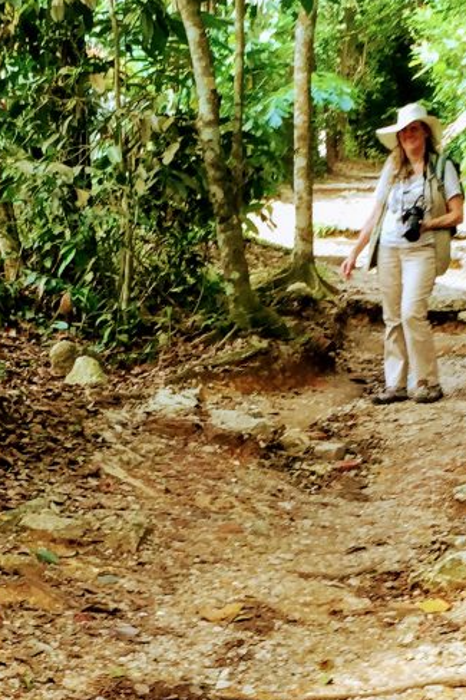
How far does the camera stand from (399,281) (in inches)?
265

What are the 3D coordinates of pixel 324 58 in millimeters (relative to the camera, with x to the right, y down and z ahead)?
(1814, -5753, 22087)

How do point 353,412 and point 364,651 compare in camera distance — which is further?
point 353,412

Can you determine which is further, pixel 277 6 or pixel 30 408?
pixel 277 6

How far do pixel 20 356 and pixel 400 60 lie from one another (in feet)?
64.7

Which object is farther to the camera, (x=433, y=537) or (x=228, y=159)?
(x=228, y=159)

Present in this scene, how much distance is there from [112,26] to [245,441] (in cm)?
304

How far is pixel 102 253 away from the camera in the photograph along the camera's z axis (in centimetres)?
754

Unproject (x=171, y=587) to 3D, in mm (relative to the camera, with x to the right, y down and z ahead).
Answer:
(-233, 891, 4449)

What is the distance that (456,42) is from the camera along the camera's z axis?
15.6 metres

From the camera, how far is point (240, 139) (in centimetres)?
733

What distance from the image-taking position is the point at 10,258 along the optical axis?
8015mm

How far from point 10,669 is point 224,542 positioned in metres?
1.42

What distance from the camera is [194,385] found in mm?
6700

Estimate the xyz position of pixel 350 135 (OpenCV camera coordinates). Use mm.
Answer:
(2664, -4844, 25478)

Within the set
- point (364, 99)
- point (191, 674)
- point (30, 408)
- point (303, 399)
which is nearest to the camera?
point (191, 674)

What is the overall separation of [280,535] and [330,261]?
18.9ft

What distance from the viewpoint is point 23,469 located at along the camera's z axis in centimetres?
507

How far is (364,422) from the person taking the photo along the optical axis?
648 centimetres

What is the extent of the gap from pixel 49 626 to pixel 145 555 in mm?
762

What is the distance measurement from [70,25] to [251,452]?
320 cm

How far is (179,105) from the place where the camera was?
308 inches

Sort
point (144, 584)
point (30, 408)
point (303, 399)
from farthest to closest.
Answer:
point (303, 399) → point (30, 408) → point (144, 584)
